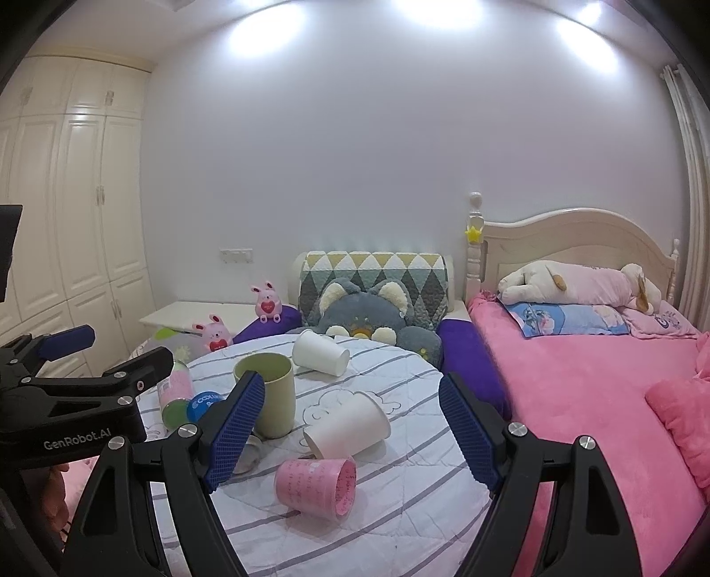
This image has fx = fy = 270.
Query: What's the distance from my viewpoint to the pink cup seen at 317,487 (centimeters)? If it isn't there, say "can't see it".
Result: 20.4
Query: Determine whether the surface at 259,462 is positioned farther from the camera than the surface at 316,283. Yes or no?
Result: No
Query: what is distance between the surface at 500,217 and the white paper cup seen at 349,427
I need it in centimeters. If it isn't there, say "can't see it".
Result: 123.7
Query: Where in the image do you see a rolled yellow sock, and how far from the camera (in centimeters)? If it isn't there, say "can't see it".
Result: can't see it
